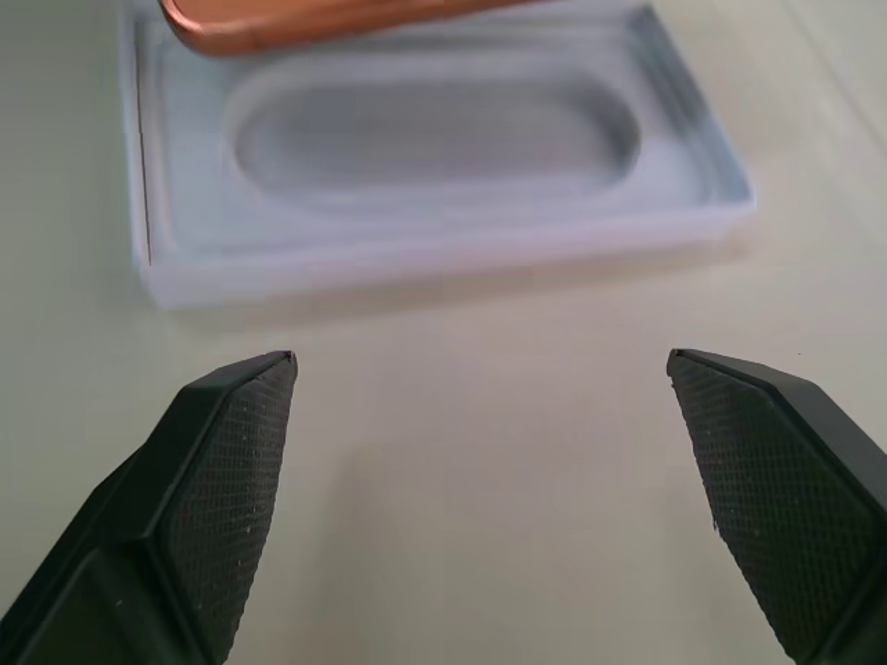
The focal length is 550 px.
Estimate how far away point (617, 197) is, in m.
0.199
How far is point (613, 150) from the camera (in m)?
0.210
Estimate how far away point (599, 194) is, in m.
0.198
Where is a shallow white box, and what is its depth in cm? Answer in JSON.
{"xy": [549, 130], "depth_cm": 20.9}
